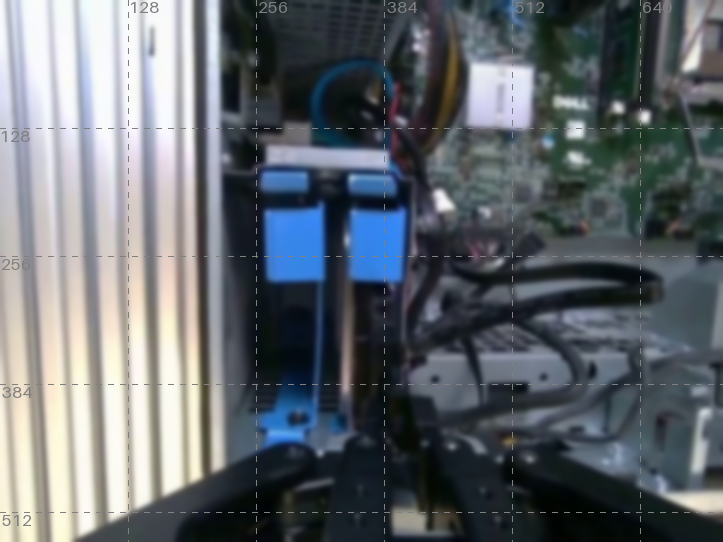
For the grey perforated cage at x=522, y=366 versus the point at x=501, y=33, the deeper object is the point at x=501, y=33.
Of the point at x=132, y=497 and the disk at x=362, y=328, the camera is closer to the disk at x=362, y=328.
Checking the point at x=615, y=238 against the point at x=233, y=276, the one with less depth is the point at x=233, y=276.
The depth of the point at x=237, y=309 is 20 cm.
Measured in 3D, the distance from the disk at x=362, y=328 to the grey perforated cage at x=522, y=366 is 11 cm.
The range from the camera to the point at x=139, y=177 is 29 cm.
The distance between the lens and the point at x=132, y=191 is 29 cm.
